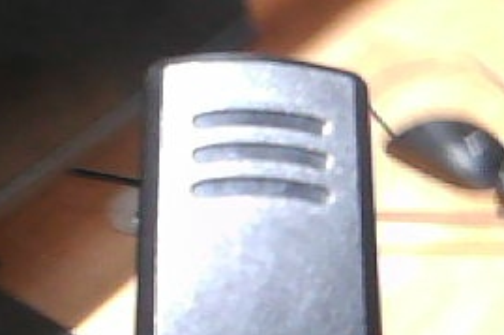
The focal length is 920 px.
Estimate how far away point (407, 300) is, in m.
0.633
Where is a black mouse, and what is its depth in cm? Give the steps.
Pixel: (454, 150)
Edge pixels: (407, 128), (499, 170)
Size in the image = √((499 − 407)² + (170 − 128)²) = 101 px
True size ≈ 8.2 cm
Depth = focal length × true size / size in the image = 920 × 8.2 / 101 = 74.7 cm
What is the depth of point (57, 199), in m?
0.749
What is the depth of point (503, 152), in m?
0.710
